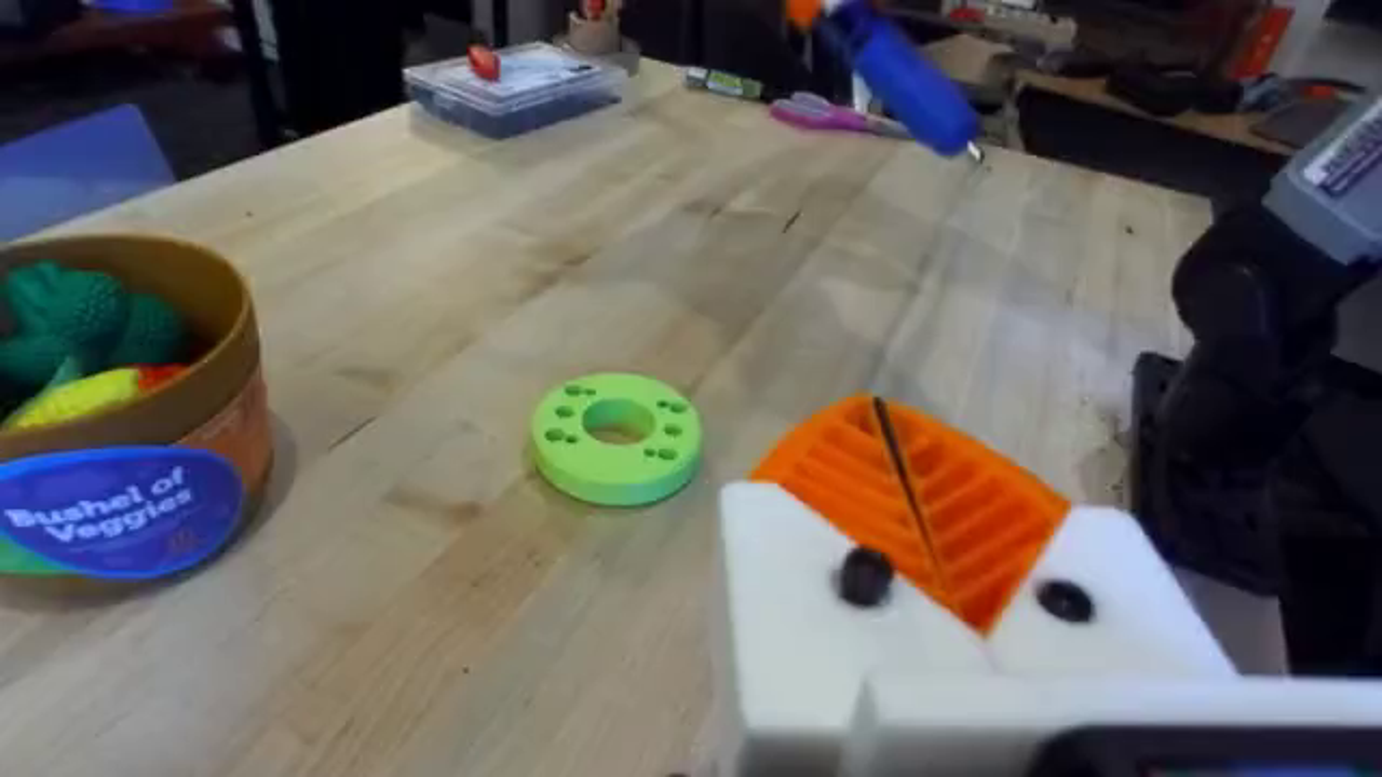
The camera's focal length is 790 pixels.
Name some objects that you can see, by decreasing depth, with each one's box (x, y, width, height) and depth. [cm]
- pink scissors: [769, 91, 142, 49]; 89.0 cm
- clear plastic box: [404, 43, 222, 95]; 77.7 cm
- green plastic ring: [531, 373, 171, 134]; 42.3 cm
- brown round basket: [0, 235, 272, 289]; 29.7 cm
- yellow toy vegetable: [4, 365, 180, 65]; 26.8 cm

